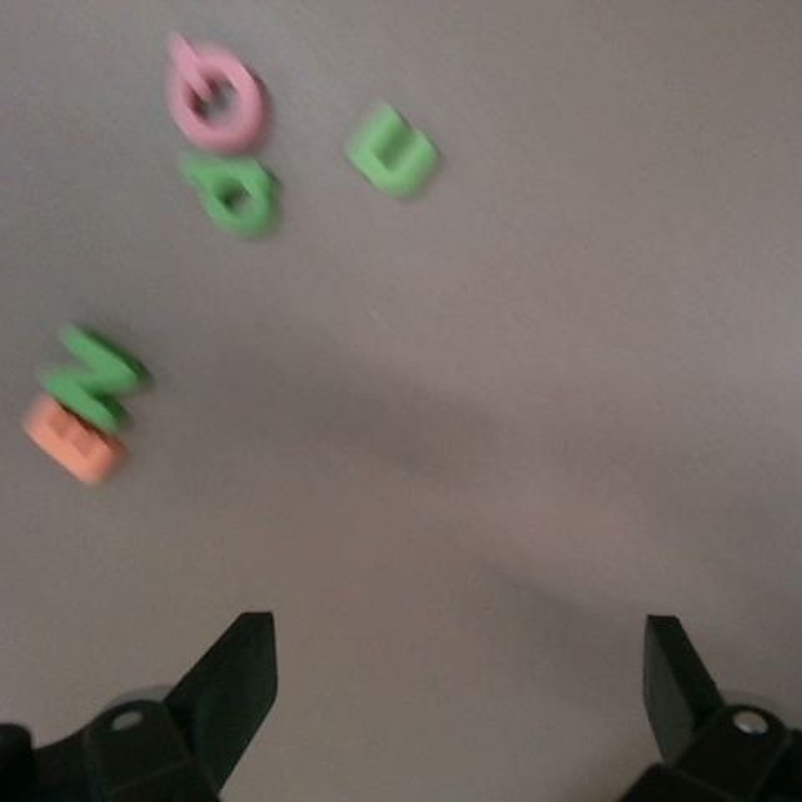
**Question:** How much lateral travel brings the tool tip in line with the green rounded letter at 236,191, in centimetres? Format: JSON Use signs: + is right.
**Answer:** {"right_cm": -8.8}

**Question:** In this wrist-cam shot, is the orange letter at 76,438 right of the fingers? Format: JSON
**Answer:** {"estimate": false}

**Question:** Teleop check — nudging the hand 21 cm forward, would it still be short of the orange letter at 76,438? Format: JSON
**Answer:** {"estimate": false}

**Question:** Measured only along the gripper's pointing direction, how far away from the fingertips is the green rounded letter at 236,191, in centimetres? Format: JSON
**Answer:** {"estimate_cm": 8.7}

